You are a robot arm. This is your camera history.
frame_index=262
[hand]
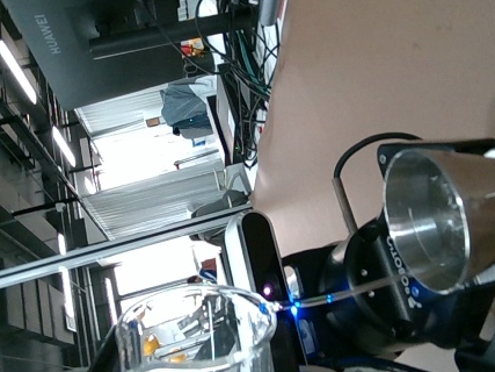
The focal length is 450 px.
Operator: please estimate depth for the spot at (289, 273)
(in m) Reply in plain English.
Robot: The photo places the spot at (289, 273) at a depth of 0.312 meters.
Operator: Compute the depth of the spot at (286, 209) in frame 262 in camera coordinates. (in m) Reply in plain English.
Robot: The distance from the camera to the spot at (286, 209) in frame 262 is 1.019 meters.
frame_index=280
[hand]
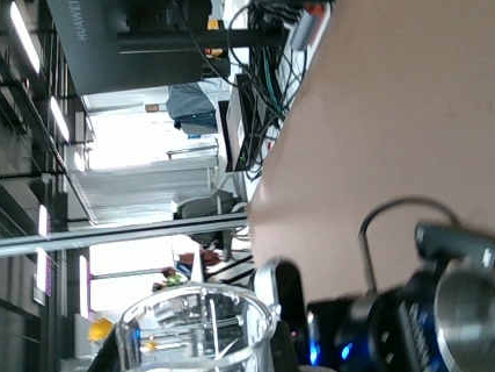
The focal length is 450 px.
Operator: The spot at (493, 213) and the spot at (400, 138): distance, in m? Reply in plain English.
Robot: The real-world distance between the spot at (493, 213) and the spot at (400, 138) is approximately 0.151 meters.
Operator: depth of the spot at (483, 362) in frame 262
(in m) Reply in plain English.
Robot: The range from the camera to the spot at (483, 362) in frame 262 is 0.212 meters.
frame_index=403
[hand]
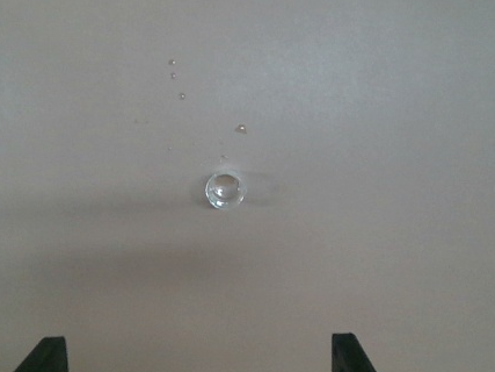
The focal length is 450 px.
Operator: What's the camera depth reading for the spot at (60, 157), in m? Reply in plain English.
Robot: Relative to the camera, the spot at (60, 157) sits at a depth of 0.637 meters.
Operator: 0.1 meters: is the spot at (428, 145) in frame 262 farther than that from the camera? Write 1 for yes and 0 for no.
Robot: 1
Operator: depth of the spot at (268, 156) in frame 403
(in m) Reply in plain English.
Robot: The distance from the camera to the spot at (268, 156) in frame 403 comes out to 0.640 meters.
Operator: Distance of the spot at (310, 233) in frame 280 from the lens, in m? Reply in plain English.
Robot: The spot at (310, 233) in frame 280 appears at a camera distance of 0.845 meters.
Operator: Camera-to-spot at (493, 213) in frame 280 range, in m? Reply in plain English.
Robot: From where the picture was taken, the spot at (493, 213) in frame 280 is about 0.374 meters away.
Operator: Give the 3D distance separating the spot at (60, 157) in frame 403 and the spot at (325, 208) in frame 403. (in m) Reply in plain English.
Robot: The 3D distance between the spot at (60, 157) in frame 403 and the spot at (325, 208) in frame 403 comes to 0.388 meters.
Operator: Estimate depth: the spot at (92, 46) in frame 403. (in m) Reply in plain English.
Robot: The photo places the spot at (92, 46) in frame 403 at a depth of 0.616 meters.
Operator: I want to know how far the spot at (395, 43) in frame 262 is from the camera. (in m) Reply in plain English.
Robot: The distance between the lens and the spot at (395, 43) in frame 262 is 0.419 meters.
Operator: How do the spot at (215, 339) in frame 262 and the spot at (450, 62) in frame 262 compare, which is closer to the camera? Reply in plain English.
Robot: Of the spot at (215, 339) in frame 262 and the spot at (450, 62) in frame 262, the camera is closer to the spot at (215, 339) in frame 262.
